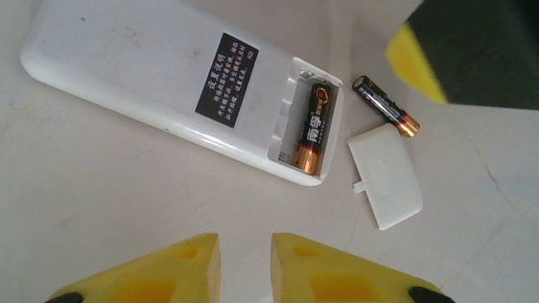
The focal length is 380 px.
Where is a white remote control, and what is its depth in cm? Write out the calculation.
Pixel: (152, 64)
Edge pixels: (39, 8), (337, 131)
Apparent span = √((337 − 39)² + (131 − 8)²) = 322 px
Real span ≈ 13.1 cm
Depth = focal length × real span / apparent span = 380 × 13.1 / 322 = 15.5 cm
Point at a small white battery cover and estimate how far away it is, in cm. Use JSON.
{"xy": [387, 174], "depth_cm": 19.1}
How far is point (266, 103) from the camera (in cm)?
15.8
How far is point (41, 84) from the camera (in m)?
0.14
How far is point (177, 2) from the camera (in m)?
0.15
